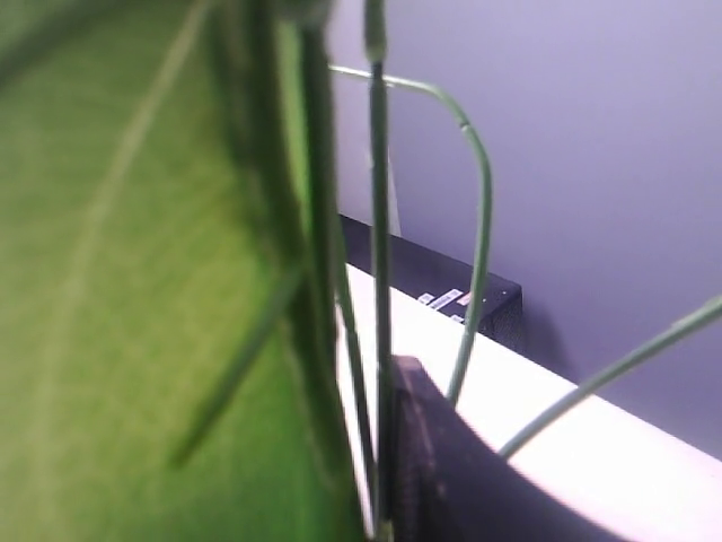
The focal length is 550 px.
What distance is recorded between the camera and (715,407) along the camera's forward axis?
643mm

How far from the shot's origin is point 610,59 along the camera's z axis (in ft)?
1.923

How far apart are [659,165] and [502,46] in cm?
23.1

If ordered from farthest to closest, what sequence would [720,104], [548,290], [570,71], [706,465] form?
[548,290], [570,71], [720,104], [706,465]

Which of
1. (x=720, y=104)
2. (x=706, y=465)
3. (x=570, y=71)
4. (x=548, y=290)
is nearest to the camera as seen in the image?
(x=706, y=465)

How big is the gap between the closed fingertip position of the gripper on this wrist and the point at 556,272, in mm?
689

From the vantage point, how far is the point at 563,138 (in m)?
0.661

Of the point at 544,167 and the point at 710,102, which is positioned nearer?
the point at 710,102

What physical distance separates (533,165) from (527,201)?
55 millimetres

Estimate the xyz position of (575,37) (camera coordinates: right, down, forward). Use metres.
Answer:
(0.235, -0.226, 0.608)

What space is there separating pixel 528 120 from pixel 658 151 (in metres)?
0.161

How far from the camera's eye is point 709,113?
53.0 centimetres

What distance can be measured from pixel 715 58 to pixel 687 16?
0.047 meters

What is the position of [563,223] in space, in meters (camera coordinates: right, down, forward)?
(0.260, -0.030, 0.711)

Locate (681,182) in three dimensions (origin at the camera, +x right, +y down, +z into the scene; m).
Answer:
(0.328, -0.065, 0.571)

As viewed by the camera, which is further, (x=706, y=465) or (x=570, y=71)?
(x=570, y=71)

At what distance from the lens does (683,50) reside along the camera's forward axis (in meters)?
0.528

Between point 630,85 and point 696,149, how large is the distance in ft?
0.305

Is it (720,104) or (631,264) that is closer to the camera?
(720,104)

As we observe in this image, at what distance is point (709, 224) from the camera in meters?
0.564

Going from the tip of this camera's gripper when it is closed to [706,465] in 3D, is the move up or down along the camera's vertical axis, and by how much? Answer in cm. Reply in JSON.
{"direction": "down", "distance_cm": 8.1}

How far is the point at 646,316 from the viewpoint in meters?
0.662

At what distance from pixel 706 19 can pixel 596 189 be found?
0.205 metres

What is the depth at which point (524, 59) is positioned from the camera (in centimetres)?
66.4

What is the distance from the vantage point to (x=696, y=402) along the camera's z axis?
2.167ft

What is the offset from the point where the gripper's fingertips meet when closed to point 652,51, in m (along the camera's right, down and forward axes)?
(0.287, -0.223, 0.429)
